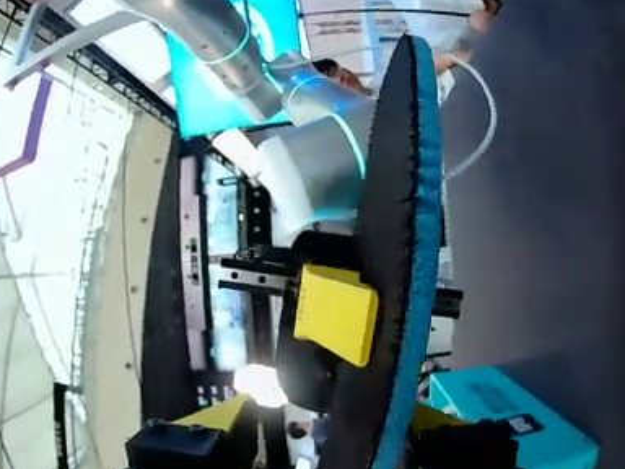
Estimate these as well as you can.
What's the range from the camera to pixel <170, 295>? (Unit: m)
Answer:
5.857m.
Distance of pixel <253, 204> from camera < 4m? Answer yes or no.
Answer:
No.
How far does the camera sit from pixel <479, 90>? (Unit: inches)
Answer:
23.7in.
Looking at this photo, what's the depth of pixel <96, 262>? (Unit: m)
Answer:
4.666m.
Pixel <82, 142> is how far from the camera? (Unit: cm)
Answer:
415.0cm.
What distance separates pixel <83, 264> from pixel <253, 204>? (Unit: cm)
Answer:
341.0cm.
